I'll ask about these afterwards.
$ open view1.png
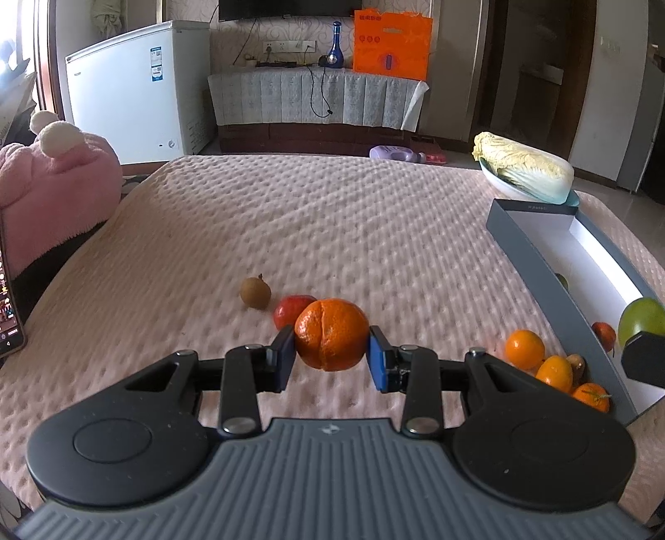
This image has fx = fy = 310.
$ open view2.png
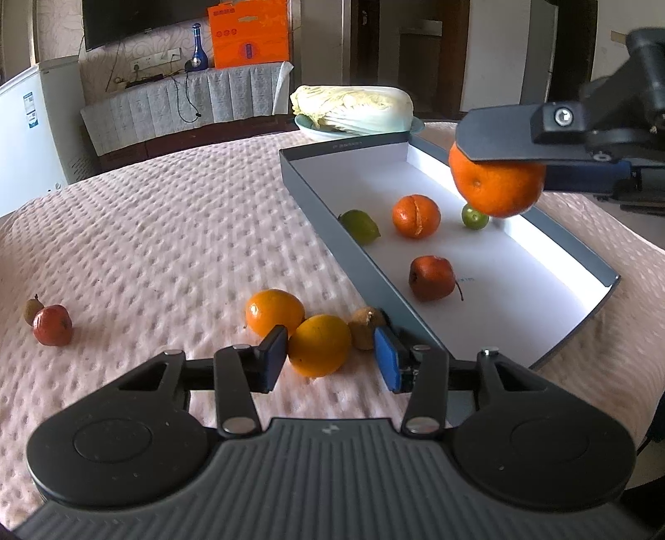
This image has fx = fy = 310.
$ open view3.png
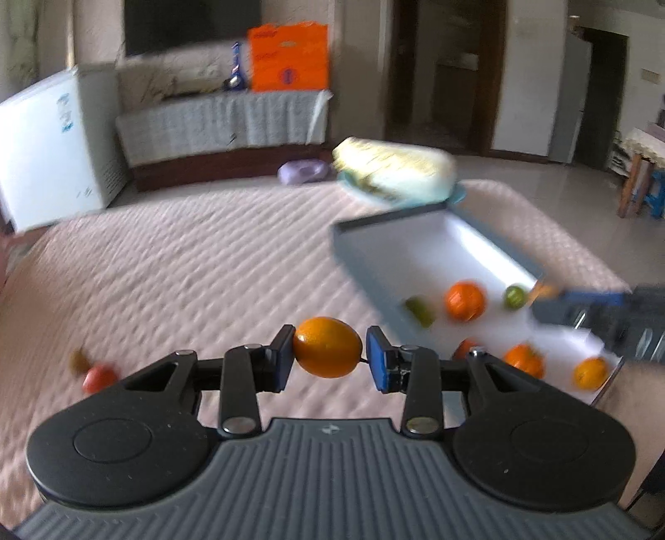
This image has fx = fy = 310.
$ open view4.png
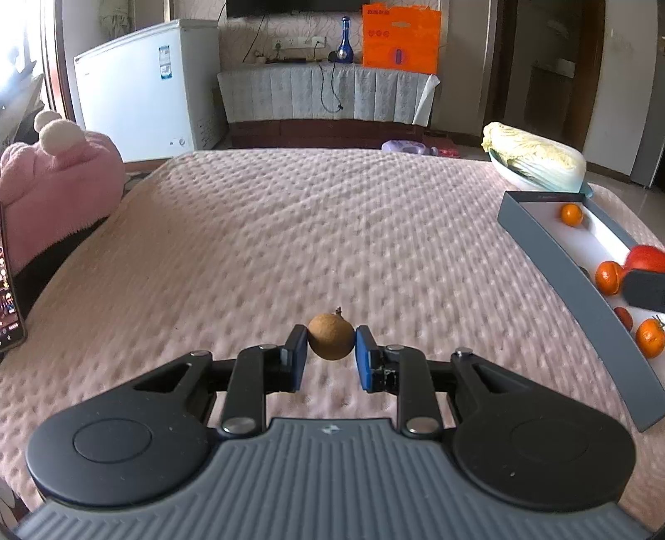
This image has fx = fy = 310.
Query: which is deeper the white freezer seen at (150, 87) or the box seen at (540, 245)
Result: white freezer
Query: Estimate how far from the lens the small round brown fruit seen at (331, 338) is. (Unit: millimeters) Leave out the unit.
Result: 144
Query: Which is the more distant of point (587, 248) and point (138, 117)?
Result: point (138, 117)
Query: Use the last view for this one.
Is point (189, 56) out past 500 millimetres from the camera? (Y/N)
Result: Y
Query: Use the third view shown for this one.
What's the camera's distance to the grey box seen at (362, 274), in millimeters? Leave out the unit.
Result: 296
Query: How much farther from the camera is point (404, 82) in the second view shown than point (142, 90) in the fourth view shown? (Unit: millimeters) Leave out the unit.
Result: 1703
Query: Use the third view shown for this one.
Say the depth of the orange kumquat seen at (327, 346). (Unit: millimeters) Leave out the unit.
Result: 134
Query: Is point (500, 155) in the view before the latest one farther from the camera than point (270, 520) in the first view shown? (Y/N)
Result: Y
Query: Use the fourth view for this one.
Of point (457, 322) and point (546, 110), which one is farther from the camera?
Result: point (546, 110)
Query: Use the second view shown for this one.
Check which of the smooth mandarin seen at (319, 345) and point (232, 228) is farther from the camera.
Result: point (232, 228)
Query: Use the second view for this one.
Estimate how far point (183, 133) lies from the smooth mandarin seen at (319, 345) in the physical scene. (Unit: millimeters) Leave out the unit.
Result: 1716
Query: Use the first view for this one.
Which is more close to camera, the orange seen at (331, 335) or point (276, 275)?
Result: orange seen at (331, 335)
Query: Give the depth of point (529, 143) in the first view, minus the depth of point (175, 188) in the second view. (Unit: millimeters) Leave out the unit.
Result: 2185
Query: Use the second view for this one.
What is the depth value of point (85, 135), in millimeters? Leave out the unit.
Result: 1334
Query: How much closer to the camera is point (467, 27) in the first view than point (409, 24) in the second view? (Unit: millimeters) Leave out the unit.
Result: 1134
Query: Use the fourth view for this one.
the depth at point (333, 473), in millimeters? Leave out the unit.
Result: 45
